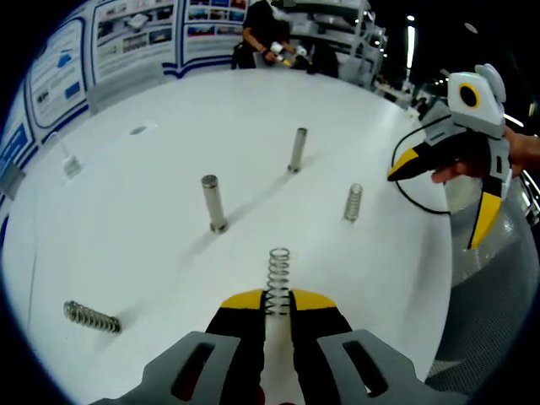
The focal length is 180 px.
How far apart, point to point, are the spring at pixel <277, 272> and the spot at pixel <402, 323> in millimeters? 133 mm.
The spring at pixel <277, 272> nearer to the lens than the spot at pixel <186, 328>? Yes or no? No.
What depth would a depth sensor at the camera report for the spot at pixel <258, 279> in millimeters? 131 mm.
How far away from the viewer does the spot at pixel <202, 143> sit in millimeters? 247 mm.
Which one is deeper in the image, the counter at pixel <127, 218> or the spot at pixel <402, 323>? The counter at pixel <127, 218>.
The spot at pixel <337, 183> is how far from the camera in millimeters? 219 mm.
Between the spot at pixel <403, 246> and the spot at pixel <199, 123>, which is at greater depth? The spot at pixel <199, 123>.
